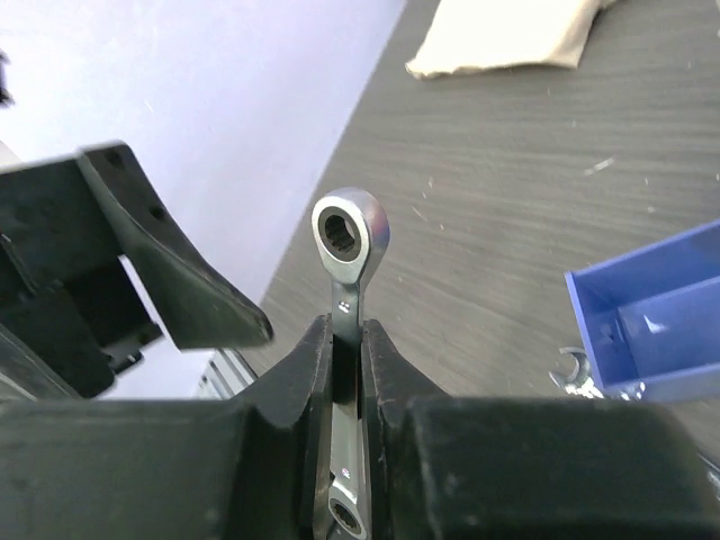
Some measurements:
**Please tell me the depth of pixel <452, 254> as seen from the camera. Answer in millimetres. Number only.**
449

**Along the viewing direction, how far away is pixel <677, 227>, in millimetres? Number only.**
305

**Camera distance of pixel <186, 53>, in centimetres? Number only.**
60.0

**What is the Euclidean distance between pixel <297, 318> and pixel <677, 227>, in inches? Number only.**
17.5

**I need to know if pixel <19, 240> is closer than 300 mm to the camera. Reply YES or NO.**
YES

